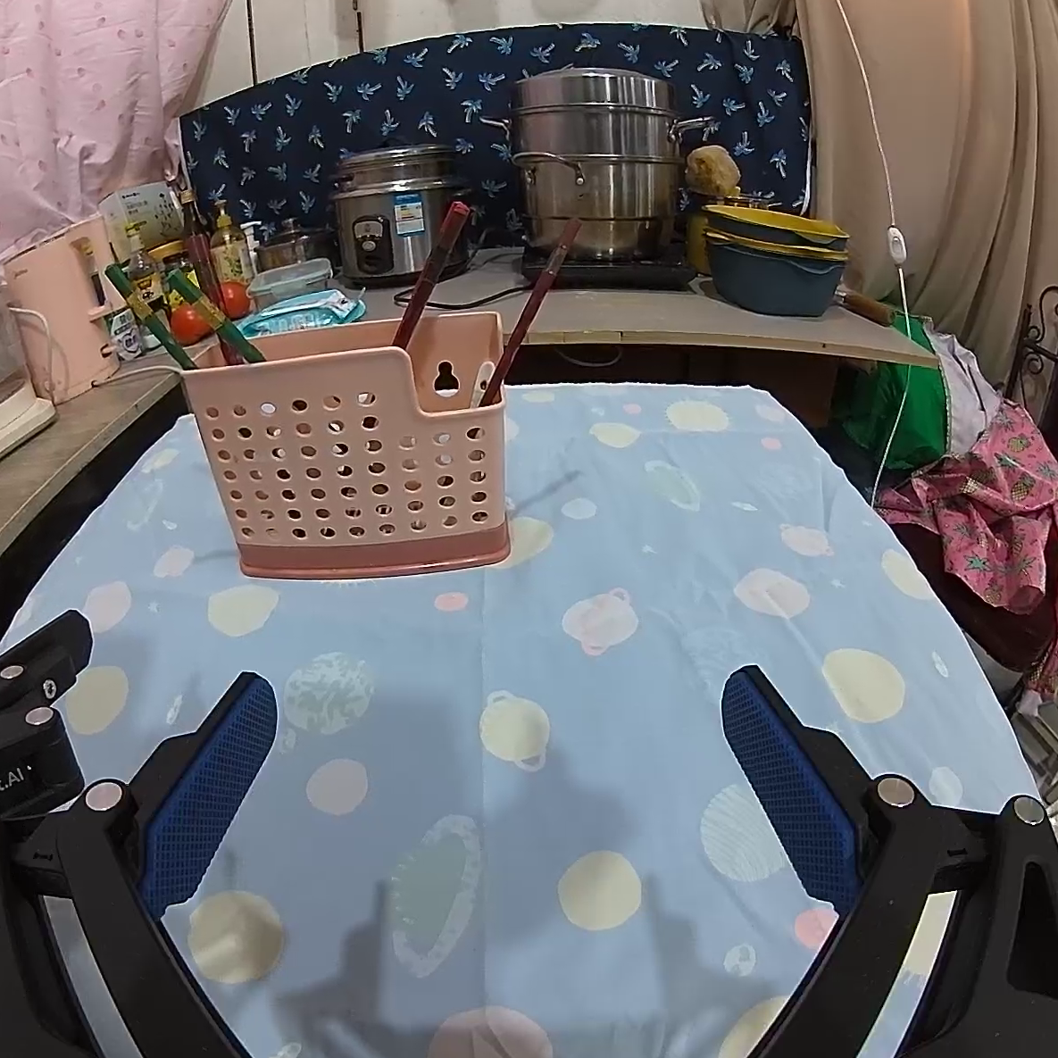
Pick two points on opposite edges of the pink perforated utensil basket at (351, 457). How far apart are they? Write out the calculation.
Physical size ≈ 15.9 cm
Edge pixels: (339, 326), (367, 576)
Size in pixels = sqrt((367 - 339)^2 + (576 - 326)^2) = 252 px
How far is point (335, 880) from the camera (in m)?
0.191
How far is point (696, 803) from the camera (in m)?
0.211
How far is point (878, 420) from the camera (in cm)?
77.1
